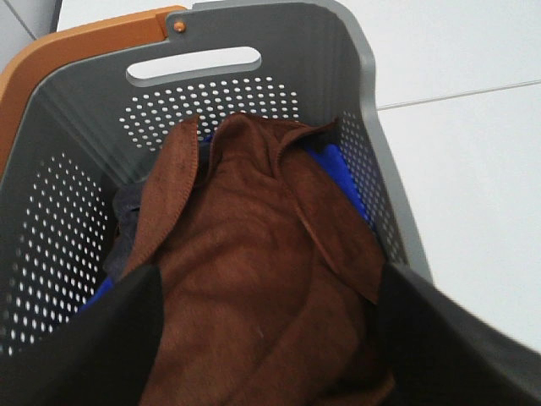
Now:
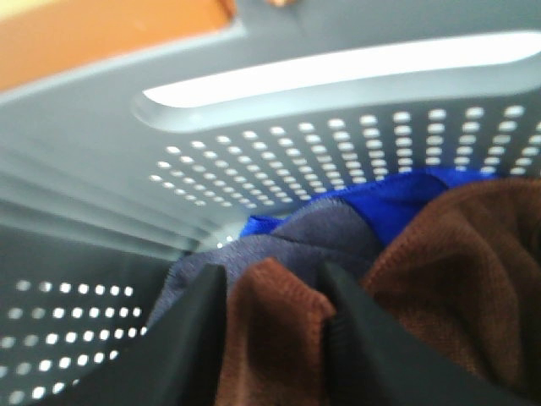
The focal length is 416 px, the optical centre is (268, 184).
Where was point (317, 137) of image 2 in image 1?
[195, 95]
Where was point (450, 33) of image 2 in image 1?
[228, 46]
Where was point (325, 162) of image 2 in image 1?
[200, 114]
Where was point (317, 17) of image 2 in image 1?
[190, 39]
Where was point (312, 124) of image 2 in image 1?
[192, 86]
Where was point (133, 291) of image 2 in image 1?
[101, 190]
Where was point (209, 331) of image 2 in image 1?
on the gripper
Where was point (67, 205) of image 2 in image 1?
[81, 126]
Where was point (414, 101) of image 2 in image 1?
[226, 74]
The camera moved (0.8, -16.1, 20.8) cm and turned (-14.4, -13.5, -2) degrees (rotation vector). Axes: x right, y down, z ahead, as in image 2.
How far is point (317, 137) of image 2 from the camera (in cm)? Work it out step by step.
Match in image 1: (195, 95)
Lens distortion: small
With the camera's turn undone = (195, 95) rotated by (14.4, 13.5, 2) degrees = (298, -23)
Shift in y = -23 - 137 = -160 px
Pixels from centre = -23 - 184 = -207 px
Depth = (focal length * move down - pixels from centre * move ahead) / shift = (416 * (-16.1) - (-207) * 20.8) / (-160) = (-6697.6 - (-4305.6)) / (-160) = -2392 / (-160) = 14.9 cm
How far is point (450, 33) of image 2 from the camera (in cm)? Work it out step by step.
Match in image 1: (228, 46)
Lens distortion: small
With the camera's turn undone = (228, 46) rotated by (14.4, 13.5, 2) degrees = (336, -85)
Shift in y = -85 - 33 = -118 px
Pixels from centre = -85 - 184 = -269 px
Depth = (focal length * move down - pixels from centre * move ahead) / shift = (416 * (-16.1) - (-269) * 20.8) / (-118) = (-6697.6 - (-5595.2)) / (-118) = -1102.4 / (-118) = 9.3 cm
